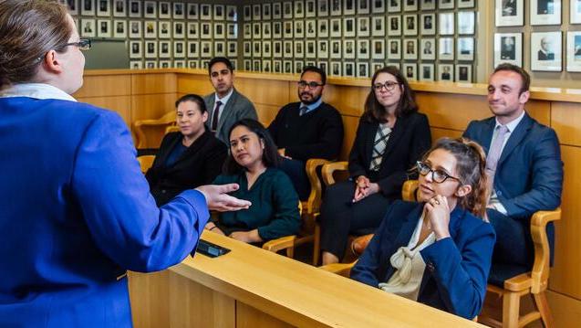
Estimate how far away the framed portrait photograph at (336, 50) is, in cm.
1007.0
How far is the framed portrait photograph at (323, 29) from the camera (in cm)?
1024.2
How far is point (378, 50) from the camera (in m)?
9.352
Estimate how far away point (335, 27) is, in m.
10.016
